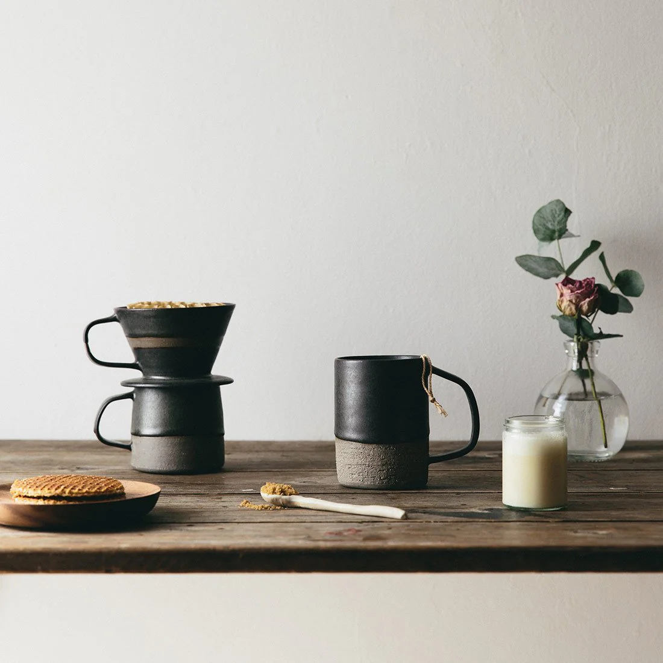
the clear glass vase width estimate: 9.1 cm
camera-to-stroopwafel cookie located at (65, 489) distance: 96.9 cm
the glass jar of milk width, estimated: 5.3 cm
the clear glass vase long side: 12.7 cm
